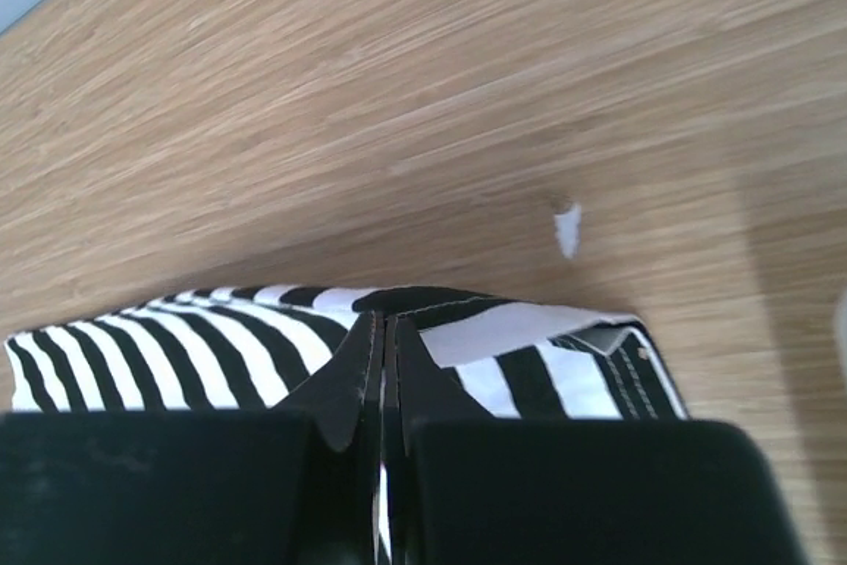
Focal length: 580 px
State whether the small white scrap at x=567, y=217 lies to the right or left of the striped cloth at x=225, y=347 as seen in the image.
Right
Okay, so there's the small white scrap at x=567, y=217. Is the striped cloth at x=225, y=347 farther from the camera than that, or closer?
Farther
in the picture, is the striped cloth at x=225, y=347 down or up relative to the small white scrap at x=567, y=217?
Down
